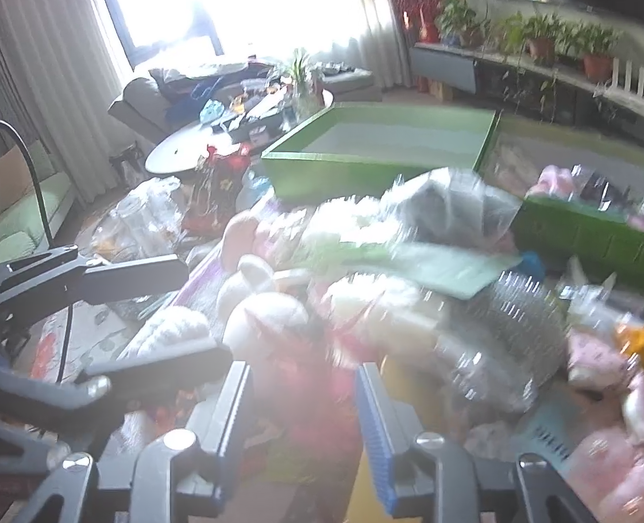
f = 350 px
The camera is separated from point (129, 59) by 2.0 meters.
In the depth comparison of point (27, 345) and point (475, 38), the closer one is point (27, 345).
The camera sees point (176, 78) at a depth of 1.5 meters.
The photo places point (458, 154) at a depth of 0.5 meters.
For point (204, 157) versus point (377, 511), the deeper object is point (204, 157).
